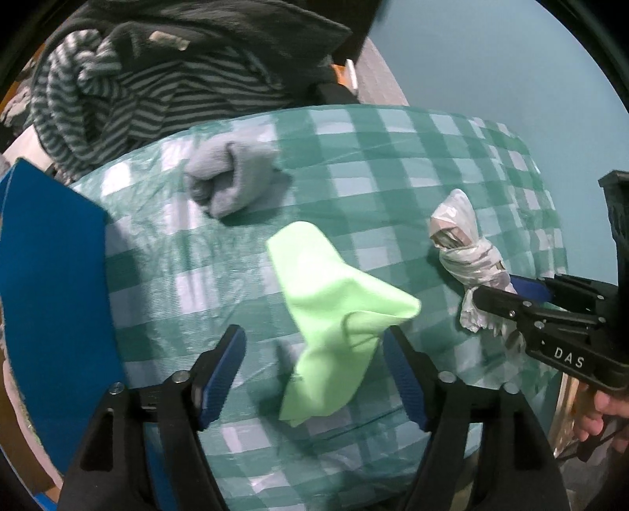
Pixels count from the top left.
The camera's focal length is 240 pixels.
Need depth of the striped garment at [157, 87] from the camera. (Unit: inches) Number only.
9.4
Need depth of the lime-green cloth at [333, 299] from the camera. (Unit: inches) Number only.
5.9
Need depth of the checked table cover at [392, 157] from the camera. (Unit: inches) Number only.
7.6
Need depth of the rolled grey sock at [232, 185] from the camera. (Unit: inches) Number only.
5.4
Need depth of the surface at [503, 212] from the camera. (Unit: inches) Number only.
8.1
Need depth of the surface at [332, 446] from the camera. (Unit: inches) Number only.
6.1
